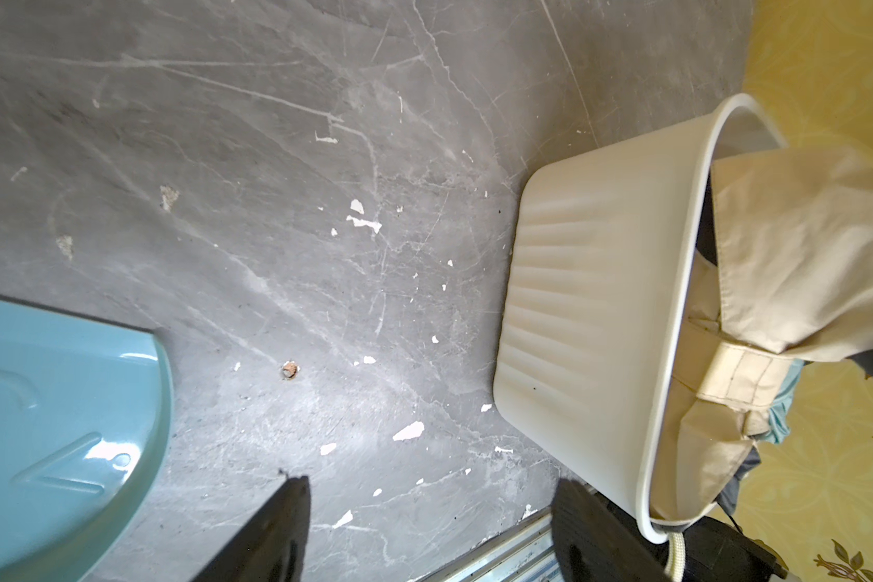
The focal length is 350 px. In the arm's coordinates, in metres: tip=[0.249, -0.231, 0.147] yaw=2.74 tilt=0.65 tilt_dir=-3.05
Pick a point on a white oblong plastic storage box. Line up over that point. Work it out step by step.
White oblong plastic storage box: at (608, 215)
Where the gripper would land: (296, 357)
Error right in the picture ≈ 0.167 m
Error up in the picture ≈ 0.077 m
Picture right, in the arm's axes = (cos(yaw), sin(yaw)) = (cos(2.74), sin(2.74)) = (-0.920, 0.391)
Picture up, in the arm's axes = (-sin(yaw), cos(yaw)) = (-0.391, -0.920)
Move = error right × picture right + error up × picture up = 0.167 × (-0.920, 0.391) + 0.077 × (-0.391, -0.920) = (-0.184, -0.006) m
Goal = tip + move = (0.249, -0.231) + (-0.184, -0.006) = (0.065, -0.237) m
Distance to move = √((-0.184)² + (-0.006)²) = 0.184 m
Lined up before the move (within 0.02 m)? 0.184 ≥ 0.02, so no
